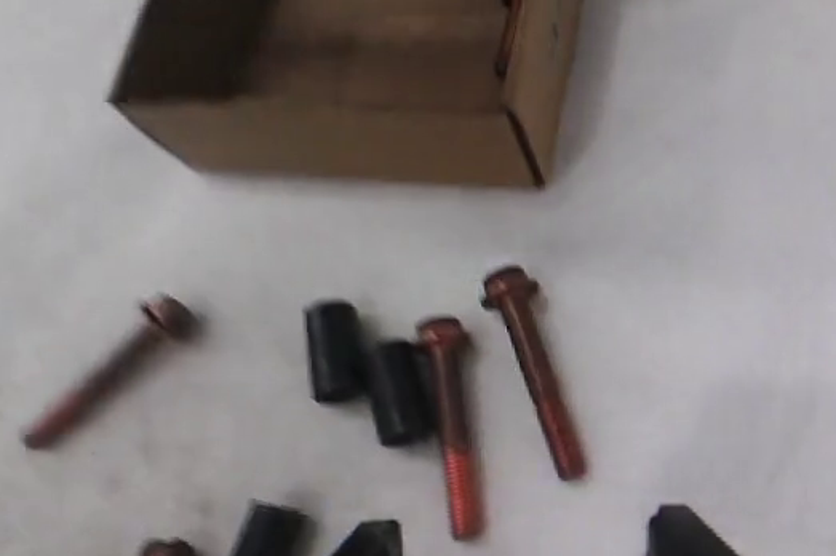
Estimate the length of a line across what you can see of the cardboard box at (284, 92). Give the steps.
Physical size ≈ 16.1 cm
Edges: (112, 92), (565, 92)
Apparent size = 565 − 112 = 453 px
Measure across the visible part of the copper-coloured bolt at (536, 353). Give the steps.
Physical size ≈ 7.1 cm
Edges: (499, 270), (586, 465)
Apparent size = √((586 − 499)² + (465 − 270)²) = 214 px
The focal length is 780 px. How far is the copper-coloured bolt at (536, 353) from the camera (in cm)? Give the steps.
Depth = focal length × physical size ÷ apparent size = 780 × 7.1 ÷ 214 = 25.9 cm
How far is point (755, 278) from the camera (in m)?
0.252
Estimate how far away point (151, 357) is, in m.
0.310
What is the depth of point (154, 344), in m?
0.311
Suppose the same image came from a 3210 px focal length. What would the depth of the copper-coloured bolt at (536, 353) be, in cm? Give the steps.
Depth = focal length × physical size ÷ apparent size = 3210 × 7.1 ÷ 214 = 106.5 cm
